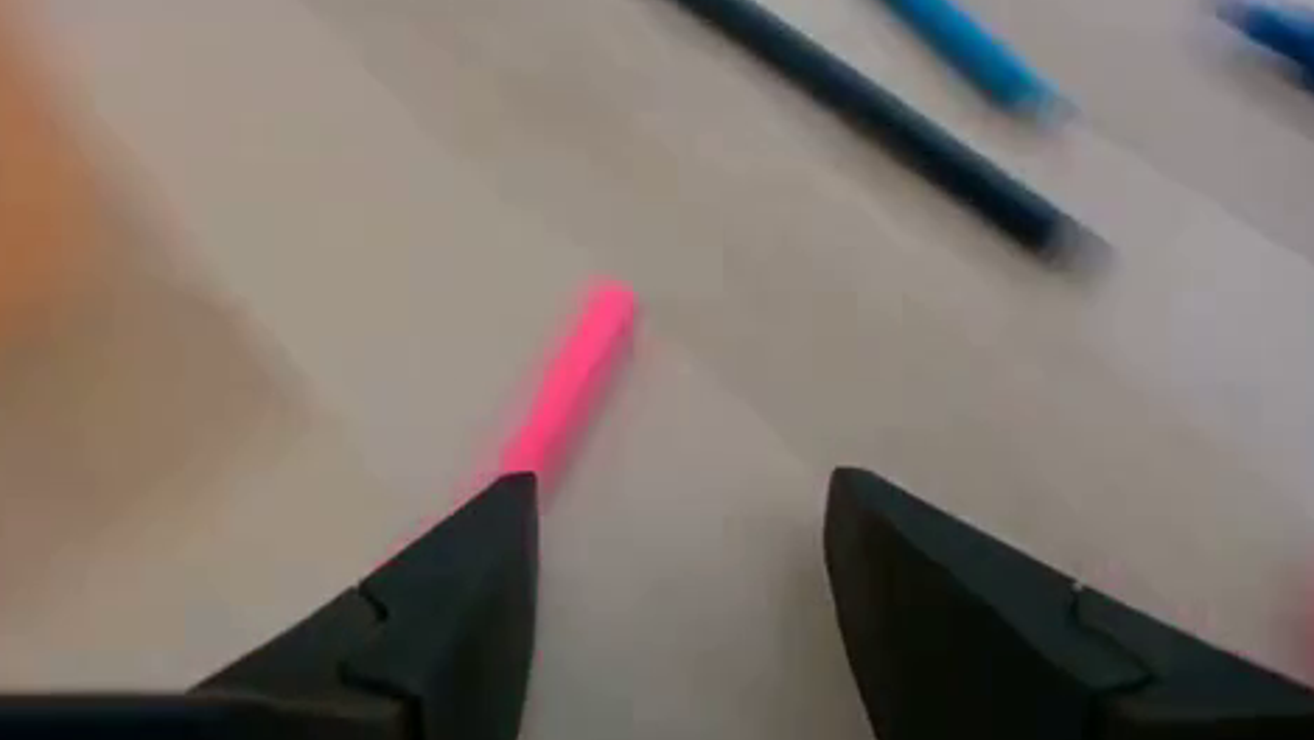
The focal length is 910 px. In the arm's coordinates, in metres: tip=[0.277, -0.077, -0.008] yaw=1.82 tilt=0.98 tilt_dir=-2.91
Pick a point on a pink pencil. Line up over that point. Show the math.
Pink pencil: pixel (567, 377)
Where the gripper would land: (671, 543)
Error right in the image ≈ -0.014 m
Error up in the image ≈ 0.025 m
Image right, in the arm's axes = (cos(yaw), sin(yaw)) = (cos(1.82), sin(1.82)) = (-0.247, 0.969)
Image up, in the arm's axes = (-sin(yaw), cos(yaw)) = (-0.969, -0.247)
Move = error right · image right + error up · image up = -0.014 · (-0.247, 0.969) + 0.025 · (-0.969, -0.247) = (-0.021, -0.020) m
New position = tip + move = (0.277, -0.077) + (-0.021, -0.020) = (0.256, -0.097) m
Length of the move = √((-0.021)² + (-0.020)²) = 0.029 m
Lined up to begin with (within 0.02 m)? 0.029 ≥ 0.02, so no
